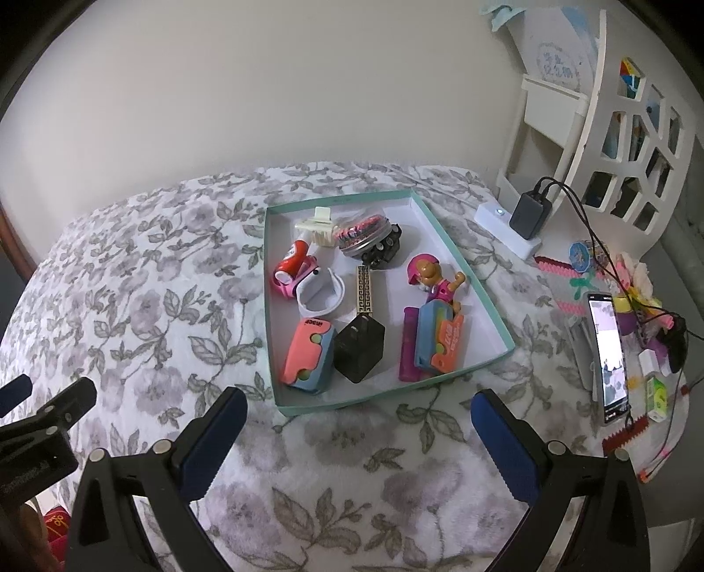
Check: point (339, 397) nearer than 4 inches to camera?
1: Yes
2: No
2: No

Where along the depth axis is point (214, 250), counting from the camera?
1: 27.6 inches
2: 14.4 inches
2: 14.4 inches

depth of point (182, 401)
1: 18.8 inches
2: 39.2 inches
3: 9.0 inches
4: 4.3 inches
3: 9.0 inches

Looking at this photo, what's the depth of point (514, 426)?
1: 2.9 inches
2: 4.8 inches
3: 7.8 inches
1: 2.9 inches

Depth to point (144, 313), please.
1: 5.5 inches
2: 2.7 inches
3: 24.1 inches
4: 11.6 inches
4: 11.6 inches

